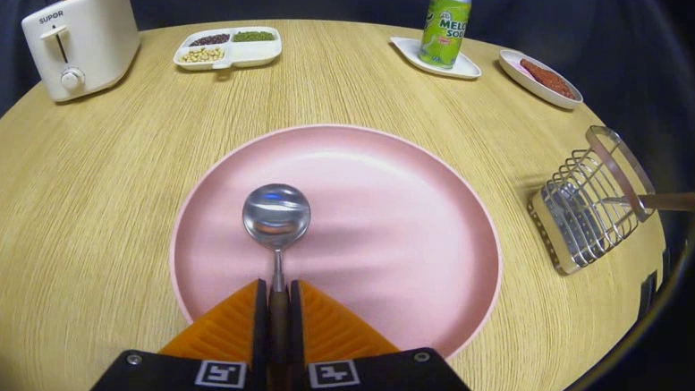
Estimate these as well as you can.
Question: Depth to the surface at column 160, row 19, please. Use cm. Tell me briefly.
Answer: Maybe 47 cm.

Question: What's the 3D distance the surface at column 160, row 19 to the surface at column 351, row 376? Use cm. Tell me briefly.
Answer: Just about 80 cm.

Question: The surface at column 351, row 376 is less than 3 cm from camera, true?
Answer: Nope

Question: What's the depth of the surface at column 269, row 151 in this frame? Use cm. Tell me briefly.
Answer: It's about 21 cm away.

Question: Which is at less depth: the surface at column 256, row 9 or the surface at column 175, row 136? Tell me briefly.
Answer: The surface at column 175, row 136 is closer to the camera.

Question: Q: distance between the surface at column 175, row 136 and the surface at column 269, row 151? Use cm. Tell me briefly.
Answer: It comes to 10 cm.

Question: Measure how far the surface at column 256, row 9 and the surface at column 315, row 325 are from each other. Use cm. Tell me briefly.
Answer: Estimated: 69 cm.

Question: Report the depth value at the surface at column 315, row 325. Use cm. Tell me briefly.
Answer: Somewhere near 11 cm.

